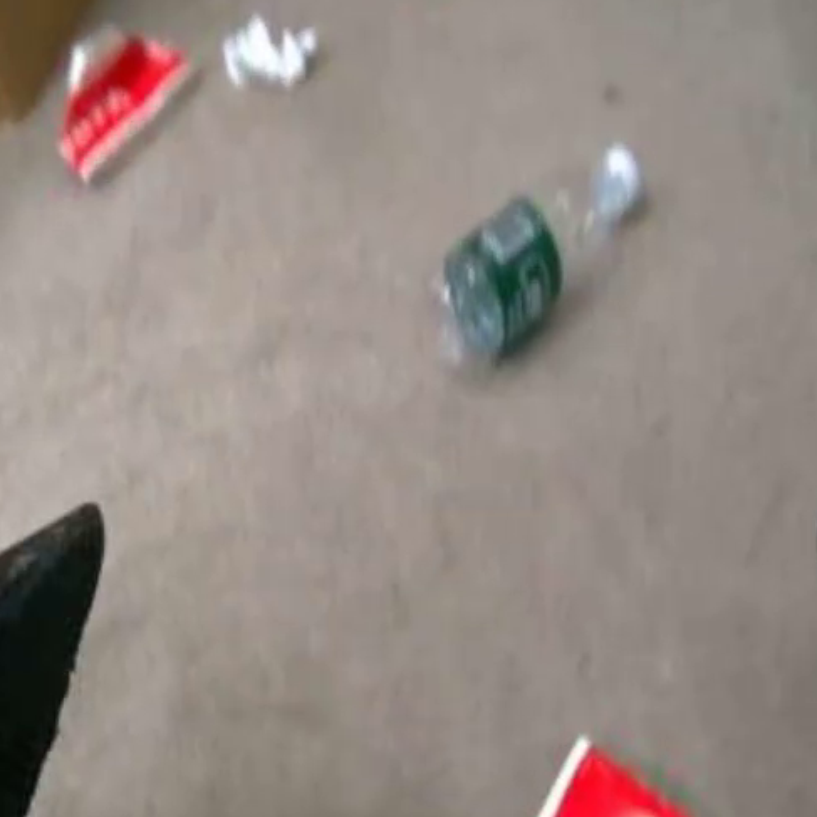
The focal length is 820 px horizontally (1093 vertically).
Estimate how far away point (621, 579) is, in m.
0.448
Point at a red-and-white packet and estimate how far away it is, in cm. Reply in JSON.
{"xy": [126, 81], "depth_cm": 90.1}
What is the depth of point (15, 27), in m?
1.020
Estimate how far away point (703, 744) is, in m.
0.389
